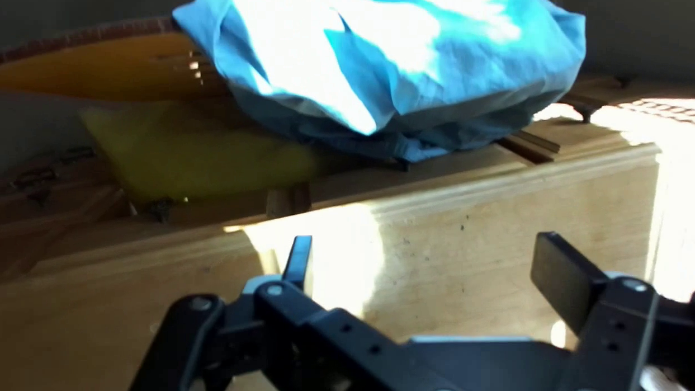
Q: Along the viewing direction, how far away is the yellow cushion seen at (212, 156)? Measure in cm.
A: Approximately 54.8 cm.
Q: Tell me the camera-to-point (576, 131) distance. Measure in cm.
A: 46.1 cm or so.
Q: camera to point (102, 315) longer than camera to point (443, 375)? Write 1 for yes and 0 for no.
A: 1
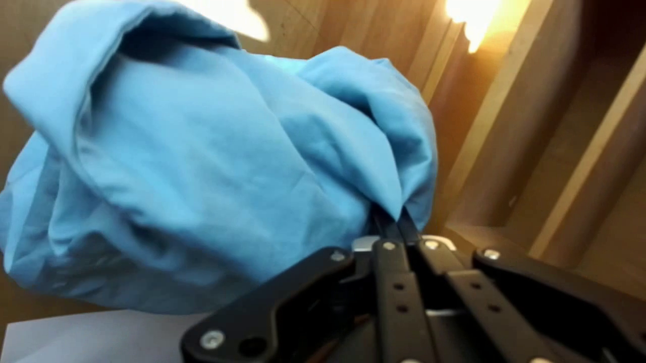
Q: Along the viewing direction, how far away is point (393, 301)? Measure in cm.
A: Approximately 9.1 cm.
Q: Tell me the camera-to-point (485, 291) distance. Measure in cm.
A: 9.5 cm or so.
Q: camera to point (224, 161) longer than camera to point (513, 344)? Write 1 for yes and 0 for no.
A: 1
